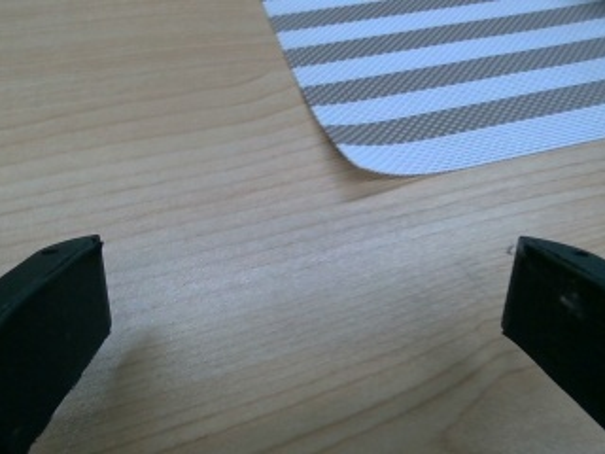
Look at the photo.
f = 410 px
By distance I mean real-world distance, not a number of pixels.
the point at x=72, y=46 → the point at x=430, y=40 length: 14.3 centimetres
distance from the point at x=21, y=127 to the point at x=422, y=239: 13.7 centimetres
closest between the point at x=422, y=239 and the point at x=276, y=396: The point at x=276, y=396
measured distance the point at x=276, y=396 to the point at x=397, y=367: 3.1 centimetres
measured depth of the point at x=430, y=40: 17.2 centimetres
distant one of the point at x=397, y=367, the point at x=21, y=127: The point at x=21, y=127
